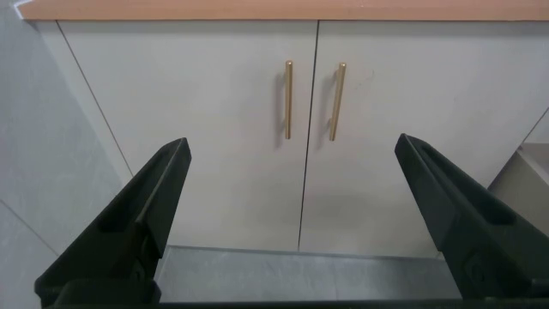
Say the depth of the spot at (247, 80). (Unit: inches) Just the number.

16.7

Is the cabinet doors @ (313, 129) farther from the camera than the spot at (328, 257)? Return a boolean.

False

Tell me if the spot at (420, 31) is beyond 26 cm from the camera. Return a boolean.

True

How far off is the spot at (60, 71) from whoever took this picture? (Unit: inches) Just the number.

17.3

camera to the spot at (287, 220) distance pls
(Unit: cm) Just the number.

67.0

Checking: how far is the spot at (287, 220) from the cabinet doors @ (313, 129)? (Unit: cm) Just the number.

27.9

